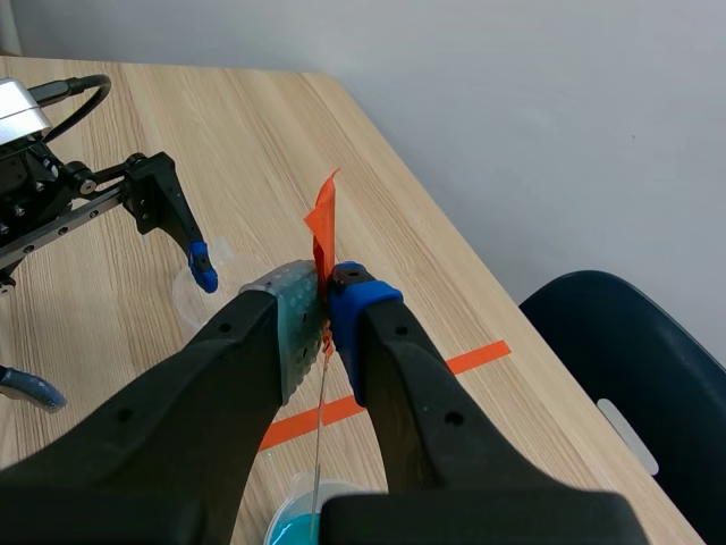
<question>Am I right that the spot at 672,227 is closer to the camera than the spot at 398,196, or not?
1. Yes
2. No</question>
<answer>2. No</answer>
<question>Report the depth value at the spot at 506,130.
1. 93.1cm
2. 144.8cm
3. 225.3cm
4. 59.9cm</question>
<answer>1. 93.1cm</answer>
<question>The spot at 678,66 — depth?
1. 40.3cm
2. 78.1cm</question>
<answer>2. 78.1cm</answer>
<question>What's the depth of the spot at 87,254 in this frame?
1. 69.5cm
2. 47.0cm
3. 102.9cm
4. 31.8cm</question>
<answer>2. 47.0cm</answer>
<question>whats closer to the camera the spot at 500,427 or the spot at 7,220
1. the spot at 500,427
2. the spot at 7,220</question>
<answer>2. the spot at 7,220</answer>
<question>Estimate the true distance between the spot at 672,227 and the spot at 398,196.
1. 40.6cm
2. 73.2cm</question>
<answer>2. 73.2cm</answer>
